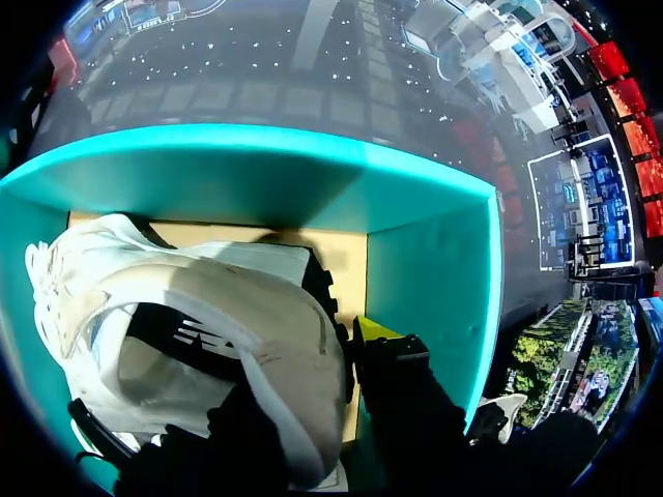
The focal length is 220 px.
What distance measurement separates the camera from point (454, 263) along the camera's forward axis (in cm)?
10.4

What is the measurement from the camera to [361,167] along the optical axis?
6.6cm

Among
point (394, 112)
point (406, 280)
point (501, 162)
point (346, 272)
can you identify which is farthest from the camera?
point (501, 162)

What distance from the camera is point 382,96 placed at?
243 millimetres

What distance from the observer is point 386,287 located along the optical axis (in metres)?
0.171

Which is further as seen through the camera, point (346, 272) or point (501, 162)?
point (501, 162)

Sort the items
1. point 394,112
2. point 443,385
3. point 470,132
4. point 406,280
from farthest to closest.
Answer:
point 470,132 → point 394,112 → point 406,280 → point 443,385

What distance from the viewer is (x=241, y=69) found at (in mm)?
187

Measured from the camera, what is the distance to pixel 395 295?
0.158 m

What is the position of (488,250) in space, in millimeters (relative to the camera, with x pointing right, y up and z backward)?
(70, -5, -83)

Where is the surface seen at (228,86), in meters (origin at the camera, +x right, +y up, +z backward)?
(-0.122, 0.172, -0.182)

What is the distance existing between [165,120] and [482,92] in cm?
61.1

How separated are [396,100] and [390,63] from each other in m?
0.089

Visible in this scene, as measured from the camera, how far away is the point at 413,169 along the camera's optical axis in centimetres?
6.9

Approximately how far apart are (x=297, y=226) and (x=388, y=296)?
93 mm

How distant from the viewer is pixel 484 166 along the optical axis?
302 millimetres

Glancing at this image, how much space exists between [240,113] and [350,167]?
192 mm

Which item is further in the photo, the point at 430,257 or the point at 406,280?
the point at 406,280

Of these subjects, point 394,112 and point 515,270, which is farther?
point 515,270

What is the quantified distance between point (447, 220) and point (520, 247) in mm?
379

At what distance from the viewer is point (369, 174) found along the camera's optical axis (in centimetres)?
7.1

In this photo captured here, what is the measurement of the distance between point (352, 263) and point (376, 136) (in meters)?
0.149

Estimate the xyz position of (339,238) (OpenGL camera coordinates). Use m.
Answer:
(0.003, 0.000, -0.199)
